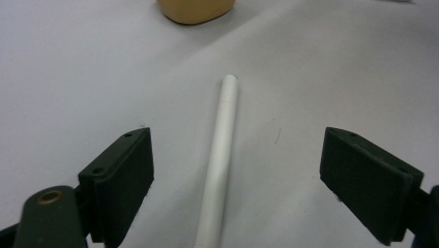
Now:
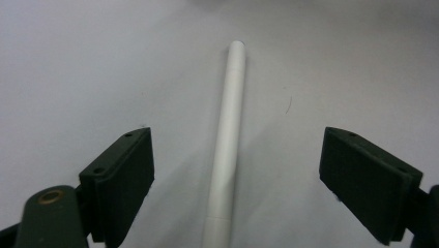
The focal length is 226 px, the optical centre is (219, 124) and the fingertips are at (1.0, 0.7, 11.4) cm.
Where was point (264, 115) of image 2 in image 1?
[254, 144]
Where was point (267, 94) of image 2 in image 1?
[257, 125]
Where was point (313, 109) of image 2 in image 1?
[300, 140]
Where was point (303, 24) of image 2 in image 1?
[294, 60]
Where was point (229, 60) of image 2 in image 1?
[222, 91]
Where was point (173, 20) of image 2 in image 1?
[170, 53]
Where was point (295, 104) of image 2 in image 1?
[284, 135]
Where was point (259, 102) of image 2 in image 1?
[249, 132]
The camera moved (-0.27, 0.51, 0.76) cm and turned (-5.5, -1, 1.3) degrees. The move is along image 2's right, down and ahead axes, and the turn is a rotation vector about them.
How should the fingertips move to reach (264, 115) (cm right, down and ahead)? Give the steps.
Same point in image 1: (254, 144)
Lens distortion: small
Without the rotation = (254, 144) rotated by (5.5, 1, -1.3) degrees = (258, 121)
Parallax in x = 258 - 264 = -6 px, too small to triangulate
Depth ≈ 14.6 cm
Right of the camera = (x - centre x) * depth / focal length = (264 - 219) * 14.6 / 226 = 2.9 cm
Down from the camera = (y - centre y) * depth / focal length = (115 - 124) * 14.6 / 226 = -0.6 cm
From the fingertips = (right, down, depth) - fingertips = (2.9, -0.6, 14.6) - (1.0, 0.7, 11.4) = (1.9, -1.3, 3.2) cm
Between the fingers? no
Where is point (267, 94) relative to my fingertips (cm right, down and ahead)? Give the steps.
Same point in image 1: (257, 125)
Lens distortion: small
Without the rotation = (257, 125) rotated by (5.5, 1, -1.3) degrees = (261, 102)
Parallax in y = 102 - 94 = 8 px, too small to triangulate
Depth ≈ 15.4 cm
Right of the camera = (x - centre x) * depth / focal length = (267 - 219) * 15.4 / 226 = 3.3 cm
Down from the camera = (y - centre y) * depth / focal length = (94 - 124) * 15.4 / 226 = -2.0 cm
From the fingertips = (right, down, depth) - fingertips = (3.3, -2.0, 15.4) - (1.0, 0.7, 11.4) = (2.3, -2.7, 4.0) cm
Between the fingers? no
